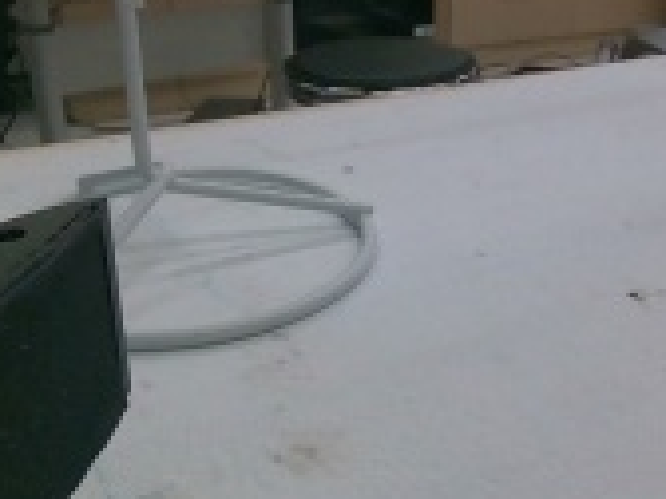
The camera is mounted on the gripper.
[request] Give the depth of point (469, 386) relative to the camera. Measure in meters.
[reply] Approx. 0.235 m.
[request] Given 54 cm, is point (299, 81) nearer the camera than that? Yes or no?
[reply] No.
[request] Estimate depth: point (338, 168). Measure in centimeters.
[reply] Approx. 39.2 cm.
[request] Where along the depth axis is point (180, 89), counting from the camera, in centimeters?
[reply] Approx. 248.2 cm.
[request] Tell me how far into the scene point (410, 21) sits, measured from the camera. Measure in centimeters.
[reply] Approx. 293.2 cm.
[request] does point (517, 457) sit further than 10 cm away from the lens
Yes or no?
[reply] Yes.
